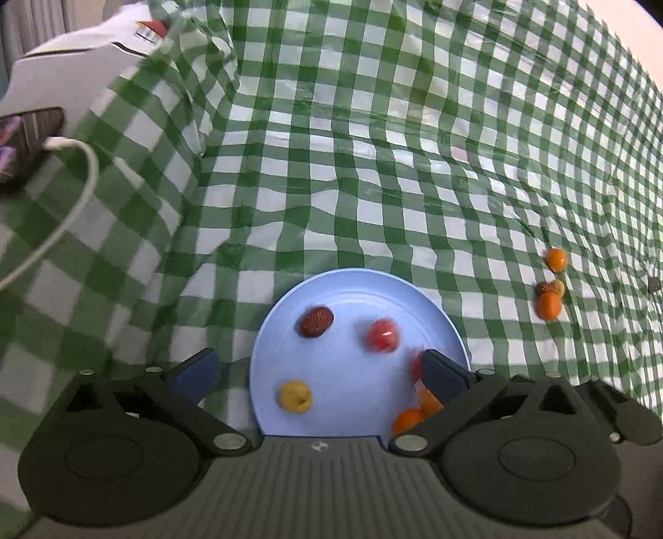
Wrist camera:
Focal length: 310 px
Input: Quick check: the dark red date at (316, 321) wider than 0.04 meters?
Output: no
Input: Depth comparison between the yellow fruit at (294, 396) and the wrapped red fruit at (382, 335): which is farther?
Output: the wrapped red fruit
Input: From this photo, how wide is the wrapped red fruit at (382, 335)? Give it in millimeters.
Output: 31 millimeters
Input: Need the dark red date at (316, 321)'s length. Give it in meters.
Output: 0.033 meters
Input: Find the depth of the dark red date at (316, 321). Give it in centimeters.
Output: 25.7 centimeters
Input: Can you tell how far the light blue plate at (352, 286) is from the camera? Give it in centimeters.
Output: 28.5 centimeters
